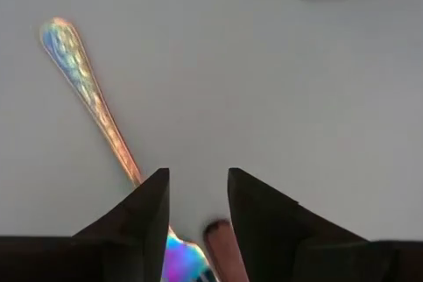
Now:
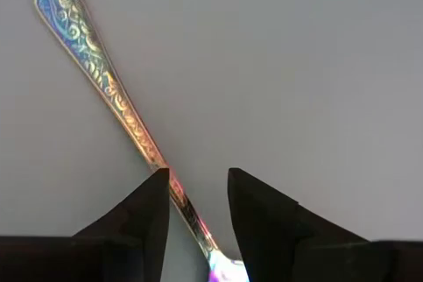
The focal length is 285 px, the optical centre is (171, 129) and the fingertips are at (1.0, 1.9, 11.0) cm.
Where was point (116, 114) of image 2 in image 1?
[100, 128]
